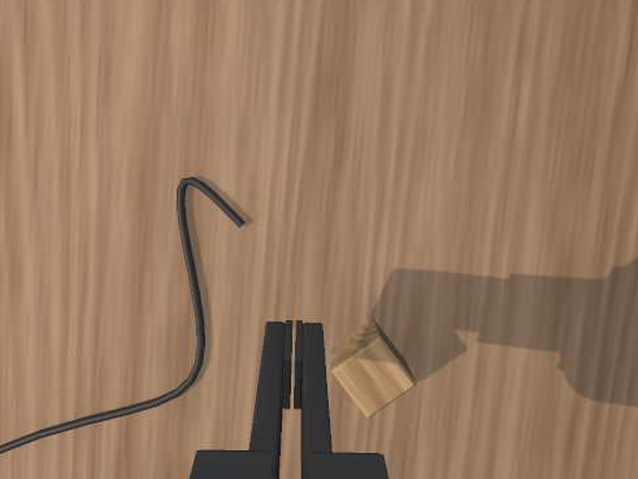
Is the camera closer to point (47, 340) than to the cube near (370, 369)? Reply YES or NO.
NO
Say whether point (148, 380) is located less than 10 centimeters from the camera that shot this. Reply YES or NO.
NO
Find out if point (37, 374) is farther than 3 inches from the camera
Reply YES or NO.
YES
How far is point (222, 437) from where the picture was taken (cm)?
18 centimeters
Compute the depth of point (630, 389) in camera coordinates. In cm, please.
17 centimeters
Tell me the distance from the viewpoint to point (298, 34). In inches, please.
6 inches
